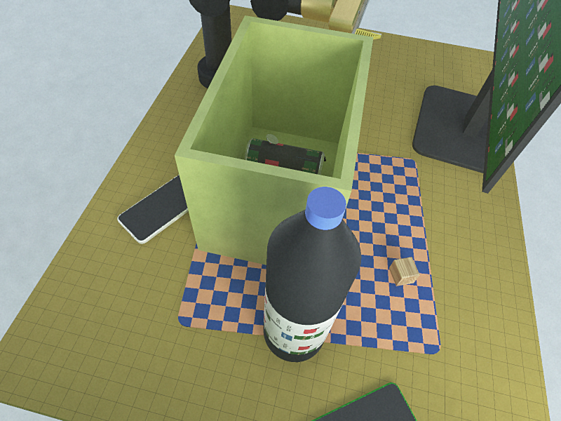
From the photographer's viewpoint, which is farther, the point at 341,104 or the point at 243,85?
the point at 341,104

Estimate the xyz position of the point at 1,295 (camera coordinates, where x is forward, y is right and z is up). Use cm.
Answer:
(135.0, -96.1, -29.1)

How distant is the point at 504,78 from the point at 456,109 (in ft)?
0.796

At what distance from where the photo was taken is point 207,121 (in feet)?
1.607

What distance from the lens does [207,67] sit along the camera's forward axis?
0.829 metres

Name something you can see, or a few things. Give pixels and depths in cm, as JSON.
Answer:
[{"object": "bottle", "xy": [308, 276], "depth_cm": 33.1}, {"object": "phone", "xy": [155, 211], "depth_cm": 64.7}, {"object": "block", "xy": [404, 271], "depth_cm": 58.3}, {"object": "monitor", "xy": [511, 99], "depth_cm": 52.8}]

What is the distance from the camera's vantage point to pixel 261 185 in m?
0.450

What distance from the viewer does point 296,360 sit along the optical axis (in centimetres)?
52.3

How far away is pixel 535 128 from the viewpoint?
430mm

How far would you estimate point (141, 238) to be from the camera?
61.8 centimetres

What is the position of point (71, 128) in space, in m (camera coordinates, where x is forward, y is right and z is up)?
(1.809, -0.961, 0.380)

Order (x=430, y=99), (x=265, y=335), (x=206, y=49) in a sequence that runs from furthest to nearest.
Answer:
(x=430, y=99) > (x=206, y=49) > (x=265, y=335)

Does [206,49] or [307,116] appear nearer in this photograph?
[307,116]

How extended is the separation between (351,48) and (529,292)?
0.467m

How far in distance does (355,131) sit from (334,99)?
22.9 centimetres

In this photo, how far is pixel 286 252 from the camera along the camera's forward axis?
1.102ft

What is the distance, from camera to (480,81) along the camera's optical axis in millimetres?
907

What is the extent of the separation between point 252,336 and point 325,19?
22.64 inches
